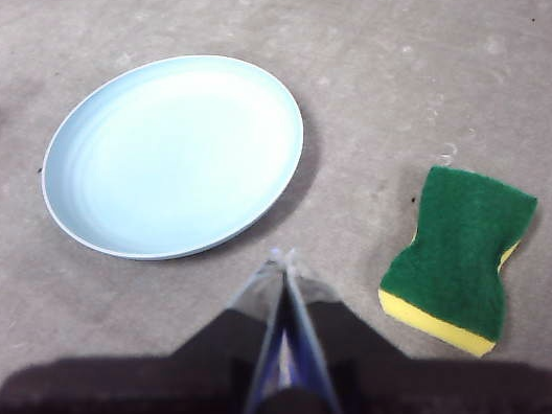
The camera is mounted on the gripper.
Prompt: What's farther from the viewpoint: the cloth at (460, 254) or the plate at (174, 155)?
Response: plate

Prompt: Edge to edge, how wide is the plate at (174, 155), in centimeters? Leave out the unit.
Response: 19.6

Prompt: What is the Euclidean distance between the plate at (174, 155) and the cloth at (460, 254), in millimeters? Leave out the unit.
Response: 227

